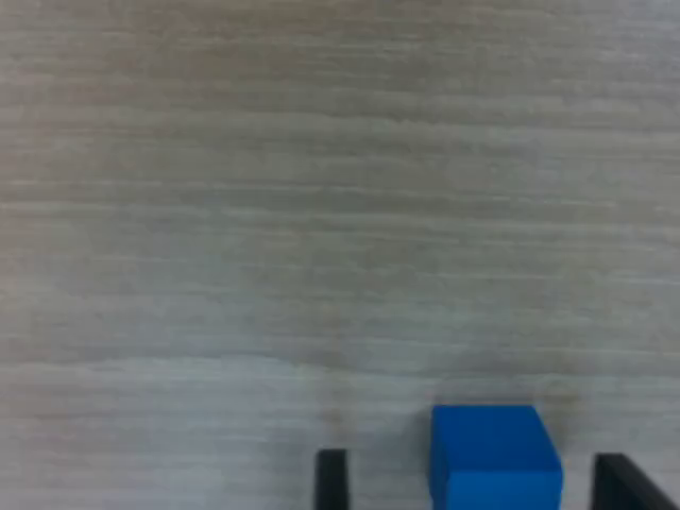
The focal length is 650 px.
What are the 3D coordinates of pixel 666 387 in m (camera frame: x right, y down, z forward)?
(0.081, 0.032, 0.162)

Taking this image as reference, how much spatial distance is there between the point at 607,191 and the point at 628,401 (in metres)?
0.055

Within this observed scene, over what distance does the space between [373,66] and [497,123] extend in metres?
0.029

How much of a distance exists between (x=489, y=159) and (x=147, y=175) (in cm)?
7.5

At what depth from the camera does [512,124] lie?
139 millimetres

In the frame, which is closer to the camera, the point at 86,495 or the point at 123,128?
the point at 123,128

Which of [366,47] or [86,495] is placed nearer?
[366,47]

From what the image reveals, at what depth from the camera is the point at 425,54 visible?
0.440 feet

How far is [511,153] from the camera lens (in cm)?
14.1

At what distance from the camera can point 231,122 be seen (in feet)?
0.456

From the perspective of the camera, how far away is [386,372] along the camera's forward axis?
0.528 feet

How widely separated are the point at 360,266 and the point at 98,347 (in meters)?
0.067

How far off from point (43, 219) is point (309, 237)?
0.060 meters

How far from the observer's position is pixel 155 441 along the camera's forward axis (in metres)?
0.168

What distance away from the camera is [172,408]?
0.165 meters

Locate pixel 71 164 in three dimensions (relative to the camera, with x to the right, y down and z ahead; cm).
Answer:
(-5.8, -2.0, 14.2)

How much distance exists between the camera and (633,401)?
16.3cm

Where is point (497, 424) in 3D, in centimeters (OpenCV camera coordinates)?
(3.8, 4.0, 15.6)

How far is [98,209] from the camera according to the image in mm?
146

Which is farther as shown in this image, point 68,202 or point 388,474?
point 388,474

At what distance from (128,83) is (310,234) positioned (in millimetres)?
50
